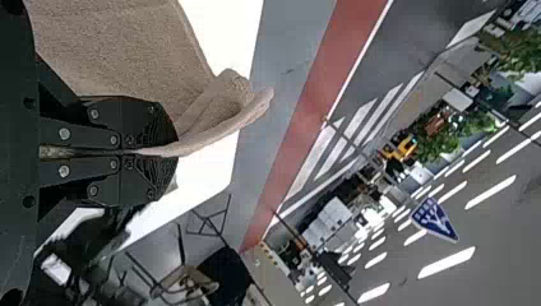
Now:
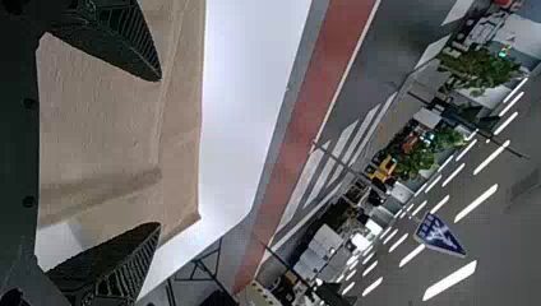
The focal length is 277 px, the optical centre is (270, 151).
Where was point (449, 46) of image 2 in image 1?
[493, 23]
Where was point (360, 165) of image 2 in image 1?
[377, 143]
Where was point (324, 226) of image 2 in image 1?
[335, 199]
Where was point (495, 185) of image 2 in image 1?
[514, 176]
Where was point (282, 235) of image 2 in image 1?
[292, 203]
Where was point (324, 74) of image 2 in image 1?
[339, 53]
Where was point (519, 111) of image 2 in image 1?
out of view
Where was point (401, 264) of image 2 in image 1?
[406, 242]
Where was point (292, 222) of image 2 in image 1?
[303, 192]
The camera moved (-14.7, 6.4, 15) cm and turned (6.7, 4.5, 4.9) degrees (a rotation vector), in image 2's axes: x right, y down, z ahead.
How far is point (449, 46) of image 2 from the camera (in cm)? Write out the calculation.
Same point in image 1: (493, 23)
Lens distortion: small
Without the rotation = (493, 23) rotated by (-6.7, -4.5, -4.9) degrees = (441, 51)
Parallax in x = 441 - 449 = -8 px, too small to triangulate
Estimated depth ≈ 777.1 cm
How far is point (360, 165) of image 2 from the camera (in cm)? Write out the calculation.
Same point in image 1: (377, 143)
Lens distortion: small
Without the rotation = (377, 143) rotated by (-6.7, -4.5, -4.9) degrees = (353, 167)
Parallax in x = 353 - 360 = -7 px, too small to triangulate
Estimated depth ≈ 844.0 cm
